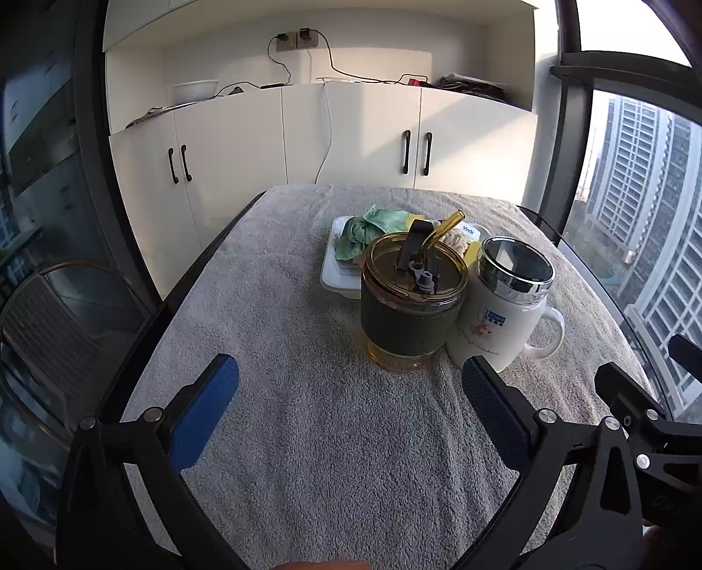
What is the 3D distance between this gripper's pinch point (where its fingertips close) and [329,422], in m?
0.119

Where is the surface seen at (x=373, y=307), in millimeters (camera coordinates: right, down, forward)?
(19, 21, 209)

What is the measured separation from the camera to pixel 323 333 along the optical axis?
11.47 inches

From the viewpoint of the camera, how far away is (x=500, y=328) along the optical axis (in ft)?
0.659

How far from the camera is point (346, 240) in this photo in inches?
14.91

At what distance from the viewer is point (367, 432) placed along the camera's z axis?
0.203 m

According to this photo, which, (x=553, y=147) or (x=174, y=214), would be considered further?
(x=174, y=214)

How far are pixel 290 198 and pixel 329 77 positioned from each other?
2.253 feet

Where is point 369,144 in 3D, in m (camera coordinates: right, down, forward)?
(0.058, -0.380, 0.689)

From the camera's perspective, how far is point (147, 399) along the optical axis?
0.206m

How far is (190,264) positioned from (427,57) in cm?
129.6

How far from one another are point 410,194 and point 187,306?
55.5cm

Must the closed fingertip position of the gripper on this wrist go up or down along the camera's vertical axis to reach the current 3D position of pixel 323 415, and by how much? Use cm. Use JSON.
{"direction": "down", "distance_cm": 8.3}

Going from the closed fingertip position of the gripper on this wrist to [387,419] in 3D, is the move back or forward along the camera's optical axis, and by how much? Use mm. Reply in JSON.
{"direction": "forward", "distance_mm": 82}

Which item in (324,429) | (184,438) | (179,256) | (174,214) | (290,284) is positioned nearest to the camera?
(184,438)

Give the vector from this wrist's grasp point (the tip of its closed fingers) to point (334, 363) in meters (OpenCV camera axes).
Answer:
(-0.014, 0.048, 0.130)

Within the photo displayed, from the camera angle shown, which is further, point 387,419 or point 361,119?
point 361,119

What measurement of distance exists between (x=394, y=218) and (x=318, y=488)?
30.7 centimetres

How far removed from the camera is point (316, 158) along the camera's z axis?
0.723m

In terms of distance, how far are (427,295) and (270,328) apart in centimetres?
18.8

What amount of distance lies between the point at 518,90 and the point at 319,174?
0.738 meters

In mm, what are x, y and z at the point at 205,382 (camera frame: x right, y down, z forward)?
(-52, 37, 84)

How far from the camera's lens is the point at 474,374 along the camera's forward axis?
0.321ft

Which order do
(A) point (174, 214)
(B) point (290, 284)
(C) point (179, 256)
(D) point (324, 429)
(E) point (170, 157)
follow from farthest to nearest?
1. (C) point (179, 256)
2. (A) point (174, 214)
3. (E) point (170, 157)
4. (B) point (290, 284)
5. (D) point (324, 429)

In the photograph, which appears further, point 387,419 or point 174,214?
point 174,214

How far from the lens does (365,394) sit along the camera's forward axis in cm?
23.3

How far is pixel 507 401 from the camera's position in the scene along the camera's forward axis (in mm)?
72
